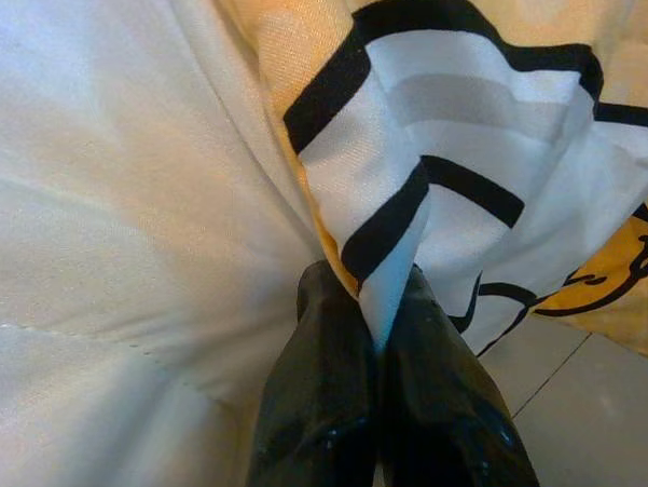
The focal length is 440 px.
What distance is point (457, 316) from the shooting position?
11.0 centimetres

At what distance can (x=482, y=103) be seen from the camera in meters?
0.083

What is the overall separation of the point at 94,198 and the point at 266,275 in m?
0.036

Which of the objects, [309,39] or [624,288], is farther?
[624,288]

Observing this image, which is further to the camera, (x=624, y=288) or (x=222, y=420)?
(x=624, y=288)

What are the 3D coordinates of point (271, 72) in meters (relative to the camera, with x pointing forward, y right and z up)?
(0.067, -0.008, 0.026)

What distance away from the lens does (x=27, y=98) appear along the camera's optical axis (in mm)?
74

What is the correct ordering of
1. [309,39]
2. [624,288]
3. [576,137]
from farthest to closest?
[624,288], [576,137], [309,39]

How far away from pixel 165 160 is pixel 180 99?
0.012 m

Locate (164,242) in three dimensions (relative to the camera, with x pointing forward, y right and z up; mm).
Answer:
(87, -31, 0)

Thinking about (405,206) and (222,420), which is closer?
(405,206)

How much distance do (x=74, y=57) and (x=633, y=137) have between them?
138mm

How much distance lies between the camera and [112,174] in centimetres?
8.3

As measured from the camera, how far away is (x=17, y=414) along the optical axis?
3.08 inches

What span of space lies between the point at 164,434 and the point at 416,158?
75 mm

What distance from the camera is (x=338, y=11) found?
0.206ft

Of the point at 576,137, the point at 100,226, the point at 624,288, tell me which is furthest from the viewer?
the point at 624,288

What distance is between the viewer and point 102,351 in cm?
8.7

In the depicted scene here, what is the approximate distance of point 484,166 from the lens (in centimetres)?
8.9

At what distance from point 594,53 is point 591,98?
0.045 ft

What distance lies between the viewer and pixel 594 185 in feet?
0.399

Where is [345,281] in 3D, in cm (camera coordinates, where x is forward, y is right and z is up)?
(7.3, 0.4, -0.6)

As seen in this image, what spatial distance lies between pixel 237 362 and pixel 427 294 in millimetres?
49
